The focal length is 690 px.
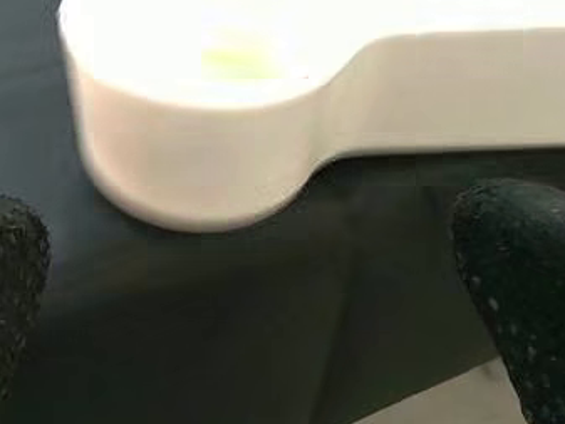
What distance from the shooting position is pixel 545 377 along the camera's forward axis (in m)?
0.083

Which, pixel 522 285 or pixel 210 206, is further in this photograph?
pixel 210 206

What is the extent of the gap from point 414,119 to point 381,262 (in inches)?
1.35

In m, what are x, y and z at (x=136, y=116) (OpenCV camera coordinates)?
(-0.029, -0.019, 0.132)

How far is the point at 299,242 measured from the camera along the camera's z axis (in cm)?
15.4

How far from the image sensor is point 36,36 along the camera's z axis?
0.617 ft

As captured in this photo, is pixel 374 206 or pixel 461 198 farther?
pixel 374 206

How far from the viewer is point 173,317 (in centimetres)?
15.1

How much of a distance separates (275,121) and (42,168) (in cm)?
5.9

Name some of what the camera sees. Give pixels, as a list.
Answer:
- empty corner socket (202, 77)

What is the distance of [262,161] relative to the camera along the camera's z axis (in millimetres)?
143

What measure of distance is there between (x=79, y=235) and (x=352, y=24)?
7.4 cm

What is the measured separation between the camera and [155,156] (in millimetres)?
138

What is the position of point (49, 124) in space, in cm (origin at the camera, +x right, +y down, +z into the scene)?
(-5.8, -2.2, 16.5)

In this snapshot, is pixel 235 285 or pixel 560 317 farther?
pixel 235 285

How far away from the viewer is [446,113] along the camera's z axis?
0.538ft

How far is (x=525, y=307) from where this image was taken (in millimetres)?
87

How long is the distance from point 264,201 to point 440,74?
0.048m
